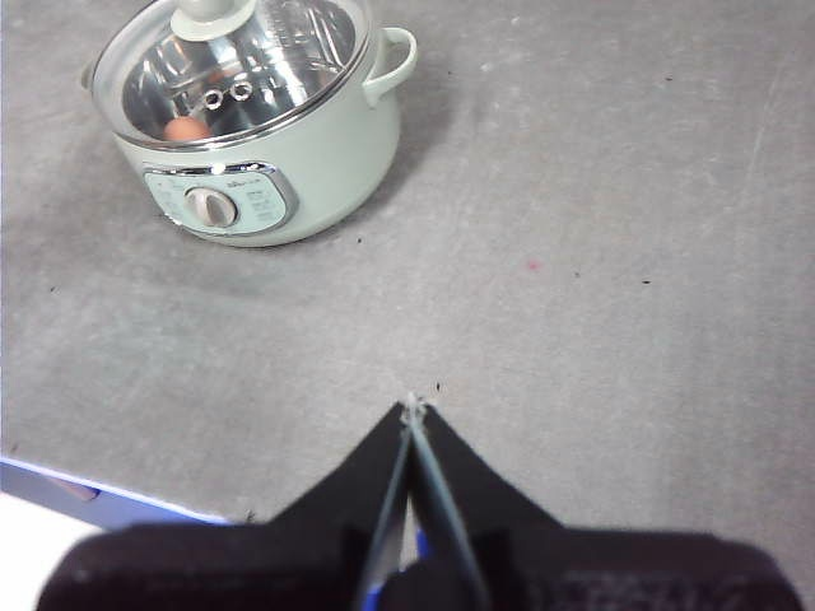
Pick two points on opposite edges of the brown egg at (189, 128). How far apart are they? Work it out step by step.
True size ≈ 4.1 cm
Edge pixels: (164, 128), (208, 128)
Apparent size = 208 - 164 = 44 px
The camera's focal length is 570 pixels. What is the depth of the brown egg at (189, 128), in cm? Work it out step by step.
Distance = focal length × true size / apparent size = 570 × 4.1 / 44 = 53.1 cm
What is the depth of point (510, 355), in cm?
44.0
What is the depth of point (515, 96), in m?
0.590
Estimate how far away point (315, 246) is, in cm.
52.6
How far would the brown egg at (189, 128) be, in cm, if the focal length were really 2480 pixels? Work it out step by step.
Distance = focal length × true size / apparent size = 2480 × 4.1 / 44 = 231.1 cm
